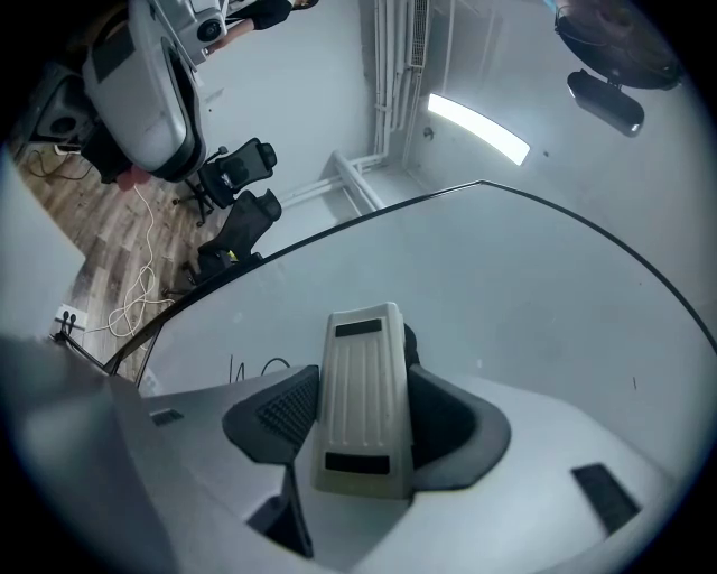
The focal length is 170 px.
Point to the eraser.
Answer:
[360,448]

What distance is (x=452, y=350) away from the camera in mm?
112

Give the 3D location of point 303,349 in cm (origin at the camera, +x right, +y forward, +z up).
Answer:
(-5.3, 14.4, -5.7)

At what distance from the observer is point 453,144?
1.62 metres

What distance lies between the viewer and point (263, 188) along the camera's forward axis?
2.27 metres

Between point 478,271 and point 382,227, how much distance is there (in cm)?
16.9

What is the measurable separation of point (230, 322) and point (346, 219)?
8.043 feet

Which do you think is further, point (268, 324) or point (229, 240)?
point (229, 240)

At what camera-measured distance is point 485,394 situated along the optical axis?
84 mm

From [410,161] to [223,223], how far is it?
10.020ft

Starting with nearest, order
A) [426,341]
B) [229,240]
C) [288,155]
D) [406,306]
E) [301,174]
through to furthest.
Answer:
[426,341], [406,306], [229,240], [288,155], [301,174]

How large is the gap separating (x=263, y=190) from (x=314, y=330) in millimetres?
3055

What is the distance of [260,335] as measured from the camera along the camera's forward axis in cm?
16.7

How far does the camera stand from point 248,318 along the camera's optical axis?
0.19 meters

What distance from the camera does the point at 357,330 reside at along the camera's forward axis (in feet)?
0.33

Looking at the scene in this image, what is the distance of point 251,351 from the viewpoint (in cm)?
15.4

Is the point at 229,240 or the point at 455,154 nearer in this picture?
the point at 229,240

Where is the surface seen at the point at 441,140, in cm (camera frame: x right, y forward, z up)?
(107.0, 173.2, 194.9)
